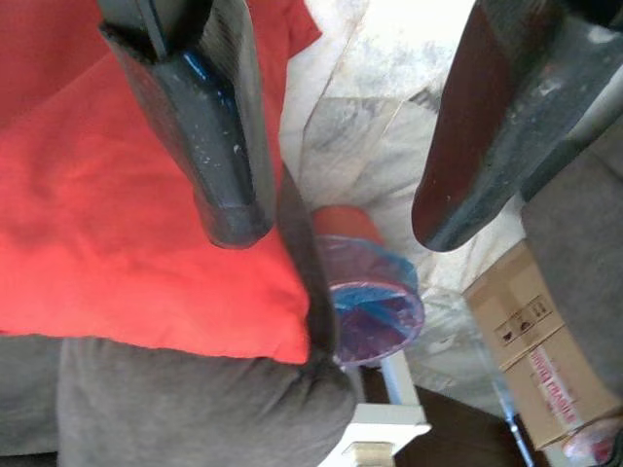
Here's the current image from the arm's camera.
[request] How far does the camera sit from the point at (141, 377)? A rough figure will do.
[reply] Around 29 centimeters
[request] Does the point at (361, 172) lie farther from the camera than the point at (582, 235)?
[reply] Yes
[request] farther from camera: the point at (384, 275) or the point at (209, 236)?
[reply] The point at (384, 275)
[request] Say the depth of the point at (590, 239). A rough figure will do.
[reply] Around 64 centimeters
